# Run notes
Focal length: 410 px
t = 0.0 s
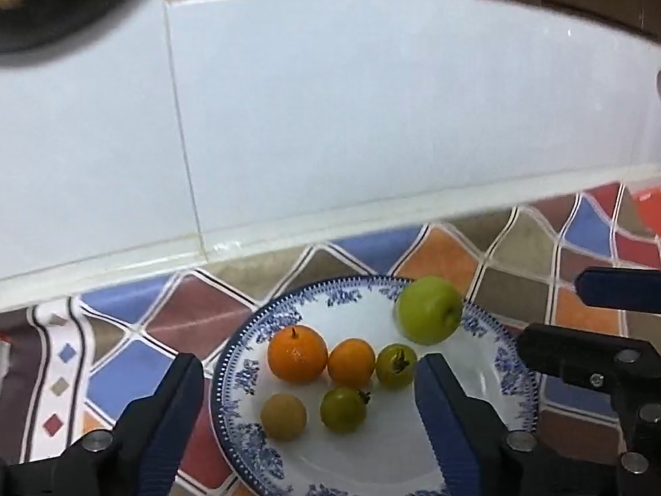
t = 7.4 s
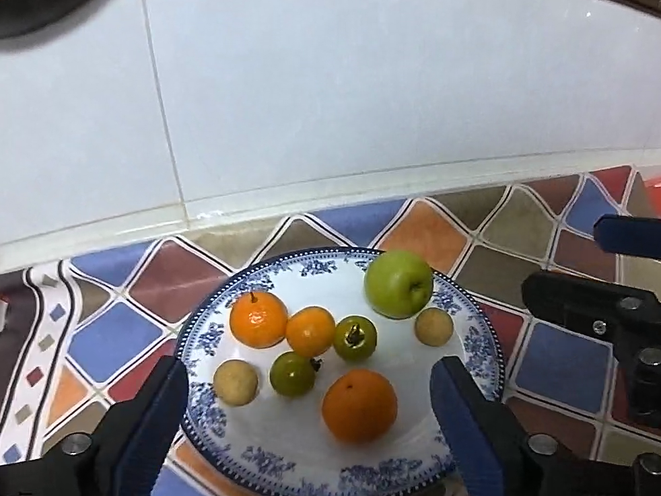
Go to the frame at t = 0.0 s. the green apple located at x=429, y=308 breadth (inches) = 2.0
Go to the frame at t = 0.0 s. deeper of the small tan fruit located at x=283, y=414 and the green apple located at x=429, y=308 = green apple
